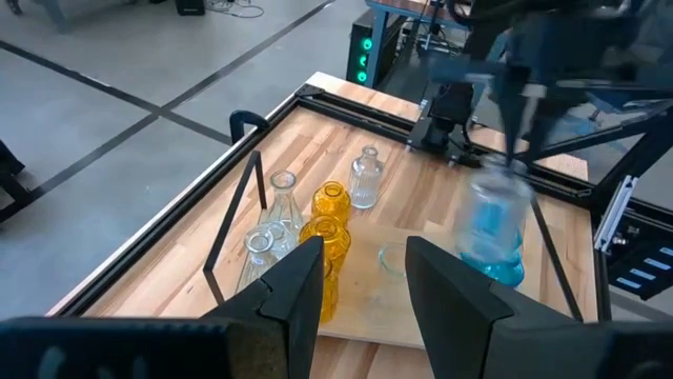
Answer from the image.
[INFO] required lateral move for the yellow vase near [330, 204]: left
